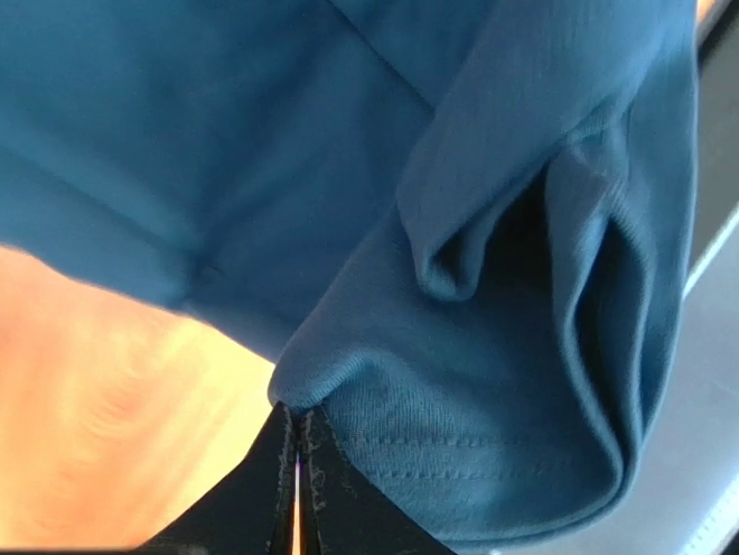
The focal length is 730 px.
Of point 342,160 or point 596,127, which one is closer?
point 596,127

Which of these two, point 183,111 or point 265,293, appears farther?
point 265,293

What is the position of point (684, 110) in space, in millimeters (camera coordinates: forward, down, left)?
(147, -32, -60)

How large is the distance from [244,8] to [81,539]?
0.208 m

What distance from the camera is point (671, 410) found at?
562 millimetres

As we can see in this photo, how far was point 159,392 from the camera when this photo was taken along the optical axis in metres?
0.269

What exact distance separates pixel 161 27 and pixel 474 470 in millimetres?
156

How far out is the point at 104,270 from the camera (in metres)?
0.233

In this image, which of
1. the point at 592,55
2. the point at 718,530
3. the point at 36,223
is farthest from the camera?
the point at 718,530

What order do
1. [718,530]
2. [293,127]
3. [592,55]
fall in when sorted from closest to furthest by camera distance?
[592,55], [293,127], [718,530]

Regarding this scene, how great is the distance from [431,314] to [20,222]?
0.446 feet

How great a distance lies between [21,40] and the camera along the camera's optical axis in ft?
0.627

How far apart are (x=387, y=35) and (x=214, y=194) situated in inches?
3.05

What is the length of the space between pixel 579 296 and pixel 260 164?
136 mm

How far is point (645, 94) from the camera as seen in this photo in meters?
0.144

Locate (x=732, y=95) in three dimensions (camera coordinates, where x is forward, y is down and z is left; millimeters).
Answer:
(426, -99, -198)

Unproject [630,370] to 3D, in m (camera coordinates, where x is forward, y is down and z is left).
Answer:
(0.141, 0.018, -0.049)

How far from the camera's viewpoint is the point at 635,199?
0.137 meters

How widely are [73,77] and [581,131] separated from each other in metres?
0.143

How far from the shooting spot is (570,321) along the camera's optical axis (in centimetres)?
14.0

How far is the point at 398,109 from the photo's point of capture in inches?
9.86

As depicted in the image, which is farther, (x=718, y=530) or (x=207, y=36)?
(x=718, y=530)

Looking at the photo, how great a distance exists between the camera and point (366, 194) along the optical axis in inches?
9.79
